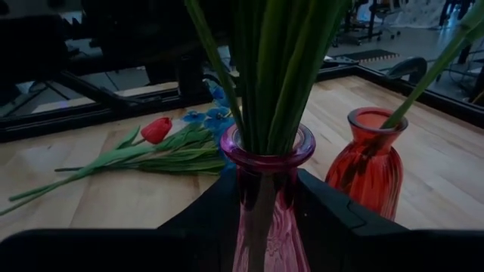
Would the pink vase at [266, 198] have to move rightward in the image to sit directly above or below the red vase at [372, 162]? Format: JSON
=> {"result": "yes"}
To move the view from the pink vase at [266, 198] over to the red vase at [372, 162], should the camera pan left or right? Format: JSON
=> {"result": "right"}
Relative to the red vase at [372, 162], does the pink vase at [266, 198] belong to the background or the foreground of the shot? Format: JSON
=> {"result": "the foreground"}
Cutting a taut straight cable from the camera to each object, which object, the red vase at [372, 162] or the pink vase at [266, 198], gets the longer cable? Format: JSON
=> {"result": "the red vase"}
